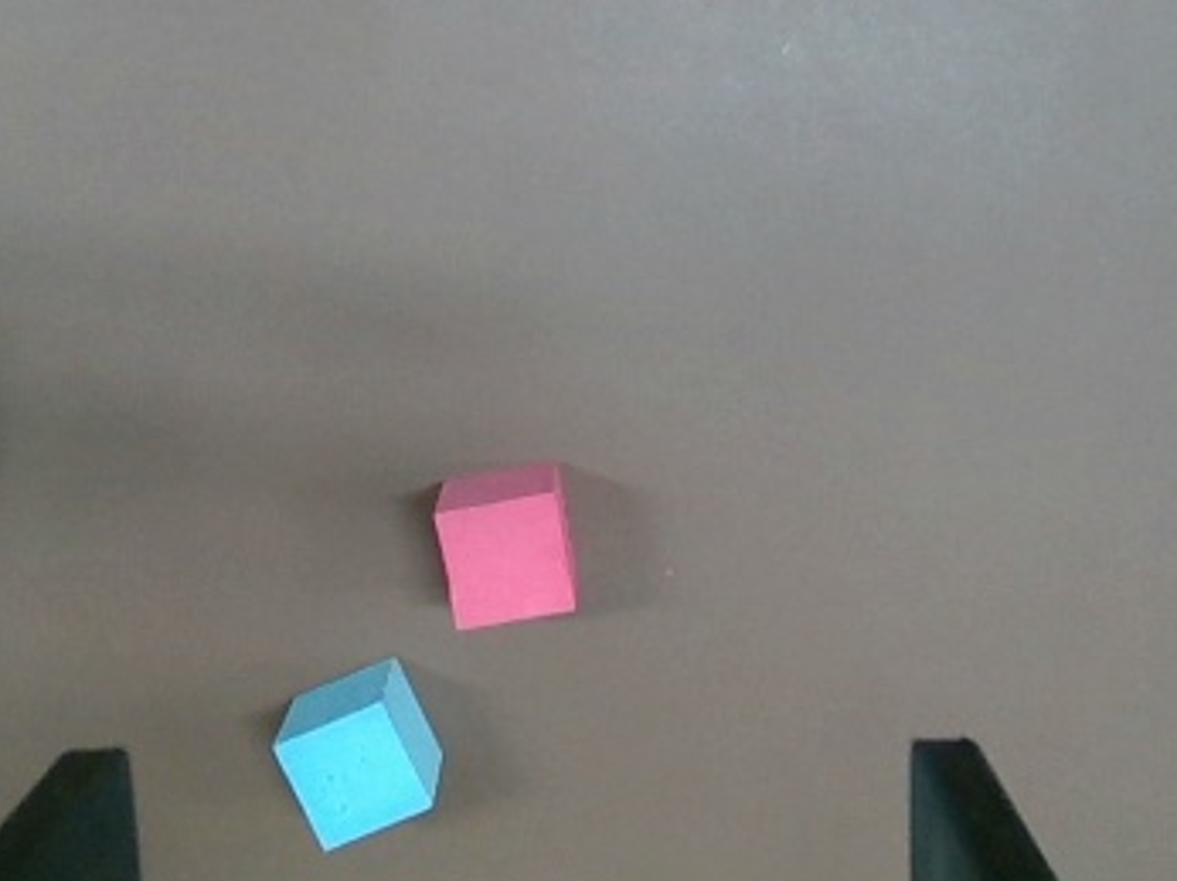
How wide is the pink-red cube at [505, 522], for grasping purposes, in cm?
6.0 cm
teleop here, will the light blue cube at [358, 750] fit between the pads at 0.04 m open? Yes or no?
no
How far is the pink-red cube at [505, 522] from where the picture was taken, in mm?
623 mm
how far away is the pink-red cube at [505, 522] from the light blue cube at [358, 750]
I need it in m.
0.135 m
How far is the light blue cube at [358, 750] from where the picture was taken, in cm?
63.6 cm
